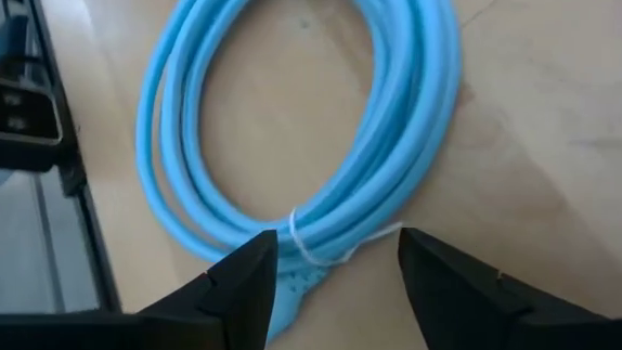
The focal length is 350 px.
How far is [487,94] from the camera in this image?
0.336ft

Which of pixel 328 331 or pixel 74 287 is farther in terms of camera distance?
pixel 74 287

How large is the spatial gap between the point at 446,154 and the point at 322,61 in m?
0.06

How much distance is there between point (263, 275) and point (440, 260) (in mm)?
41

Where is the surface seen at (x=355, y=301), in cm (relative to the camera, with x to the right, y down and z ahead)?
(1.5, 4.1, 11.4)

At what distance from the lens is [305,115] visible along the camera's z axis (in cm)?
13.2

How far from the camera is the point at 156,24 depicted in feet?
0.61

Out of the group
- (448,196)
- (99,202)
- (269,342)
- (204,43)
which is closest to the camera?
(448,196)

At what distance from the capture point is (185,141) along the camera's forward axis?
148 millimetres

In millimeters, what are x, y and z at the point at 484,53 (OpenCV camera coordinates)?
(51, -36, 104)

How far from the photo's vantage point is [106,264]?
7.17 inches

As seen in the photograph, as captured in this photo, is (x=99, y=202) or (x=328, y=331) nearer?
(x=328, y=331)

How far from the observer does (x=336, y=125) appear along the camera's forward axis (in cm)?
12.5

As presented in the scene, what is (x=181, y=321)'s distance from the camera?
0.142ft

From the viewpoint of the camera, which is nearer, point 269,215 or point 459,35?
point 459,35

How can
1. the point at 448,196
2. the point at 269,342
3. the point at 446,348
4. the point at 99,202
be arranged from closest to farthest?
the point at 446,348
the point at 448,196
the point at 269,342
the point at 99,202

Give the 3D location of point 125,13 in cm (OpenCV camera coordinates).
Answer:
(-10.8, -9.4, 20.2)

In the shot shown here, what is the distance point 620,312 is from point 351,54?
0.341 ft

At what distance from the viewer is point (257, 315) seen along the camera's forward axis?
0.257 feet

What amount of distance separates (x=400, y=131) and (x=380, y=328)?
0.06m

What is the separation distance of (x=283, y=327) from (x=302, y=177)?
54mm

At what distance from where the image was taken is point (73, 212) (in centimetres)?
20.6

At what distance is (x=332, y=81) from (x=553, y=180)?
7.5cm
